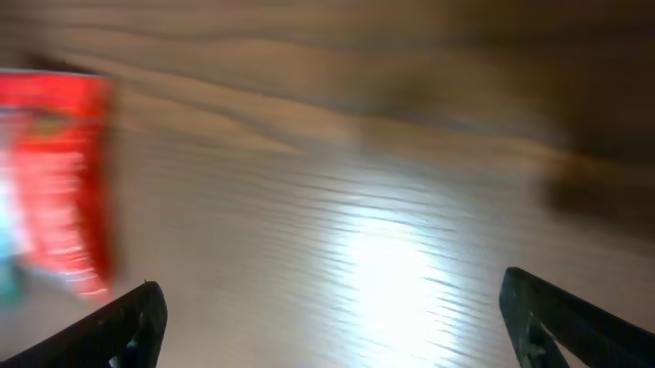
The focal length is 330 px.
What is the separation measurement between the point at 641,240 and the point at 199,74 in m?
0.20

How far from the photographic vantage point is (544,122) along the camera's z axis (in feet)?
0.36

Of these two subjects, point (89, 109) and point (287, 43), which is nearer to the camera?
point (287, 43)

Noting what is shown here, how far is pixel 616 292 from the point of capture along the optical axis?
11.1 centimetres

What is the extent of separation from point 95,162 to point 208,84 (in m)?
0.11

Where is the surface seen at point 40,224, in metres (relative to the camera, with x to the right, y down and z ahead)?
(-0.195, 0.029, 0.225)

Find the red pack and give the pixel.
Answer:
(61,174)

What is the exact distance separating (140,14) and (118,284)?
203 millimetres

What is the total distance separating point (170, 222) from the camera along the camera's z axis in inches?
8.48

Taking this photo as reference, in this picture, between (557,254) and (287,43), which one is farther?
(287,43)

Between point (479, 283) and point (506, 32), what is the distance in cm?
9.3

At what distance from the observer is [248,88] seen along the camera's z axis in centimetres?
16.4

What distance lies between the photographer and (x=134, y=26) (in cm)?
19.2

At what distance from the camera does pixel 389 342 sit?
0.16 metres

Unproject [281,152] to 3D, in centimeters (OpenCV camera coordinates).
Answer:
(-2.1, -1.5, 16.3)

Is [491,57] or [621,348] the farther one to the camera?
[491,57]

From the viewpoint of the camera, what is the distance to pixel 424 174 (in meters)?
0.13

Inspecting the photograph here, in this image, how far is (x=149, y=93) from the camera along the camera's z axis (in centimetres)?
19.8
